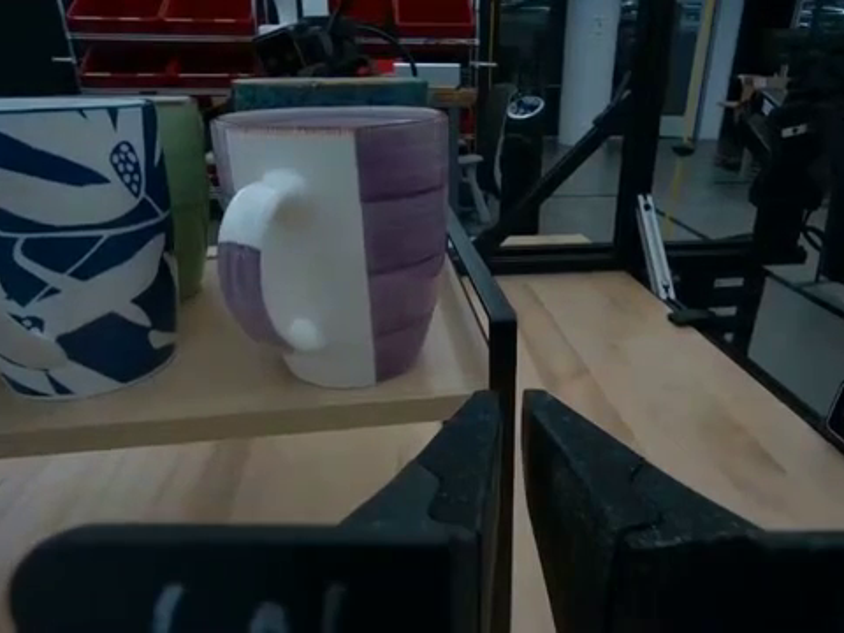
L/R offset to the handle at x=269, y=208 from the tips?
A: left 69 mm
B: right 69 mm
A: left 69 mm
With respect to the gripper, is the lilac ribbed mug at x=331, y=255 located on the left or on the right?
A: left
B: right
A: left
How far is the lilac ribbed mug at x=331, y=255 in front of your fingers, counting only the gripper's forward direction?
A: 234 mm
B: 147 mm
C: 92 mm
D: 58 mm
C: 92 mm
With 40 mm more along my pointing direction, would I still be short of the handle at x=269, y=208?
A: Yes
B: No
A: Yes
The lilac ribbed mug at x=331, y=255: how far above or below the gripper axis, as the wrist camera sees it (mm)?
up 11 mm
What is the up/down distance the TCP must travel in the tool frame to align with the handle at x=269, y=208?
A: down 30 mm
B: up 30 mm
B: up 30 mm
